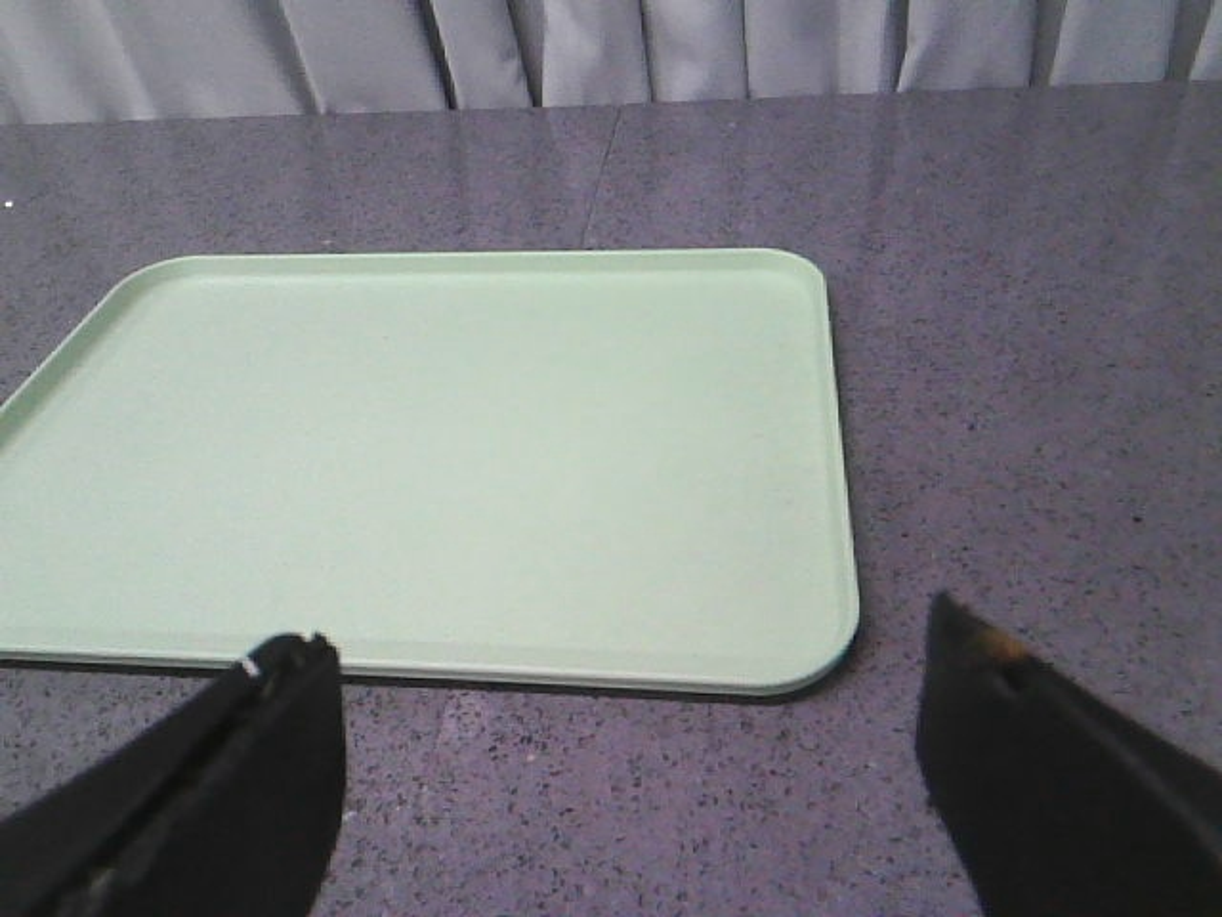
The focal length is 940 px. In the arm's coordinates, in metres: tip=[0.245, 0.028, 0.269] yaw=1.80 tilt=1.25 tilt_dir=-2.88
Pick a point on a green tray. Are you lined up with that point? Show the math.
Green tray: at (548, 467)
Where the gripper would land if it went straight down: below the image
Gap right in the image: about -0.046 m
Gap up in the image: about 0.221 m
Image right, in the arm's axes = (cos(yaw), sin(yaw)) = (cos(1.80), sin(1.80)) = (-0.227, 0.974)
Image up, in the arm's axes = (-sin(yaw), cos(yaw)) = (-0.974, -0.227)
Move = gap right * image right + gap up * image up = -0.046 * (-0.227, 0.974) + 0.221 * (-0.974, -0.227) = (-0.205, -0.095) m
Goal = tip + move = (0.245, 0.028) + (-0.205, -0.095) = (0.040, -0.067) m
Distance to move = sqrt((-0.205)^2 + (-0.095)^2) = 0.226 m
Lined up (within 0.02 m)? 0.226 >= 0.02, so no
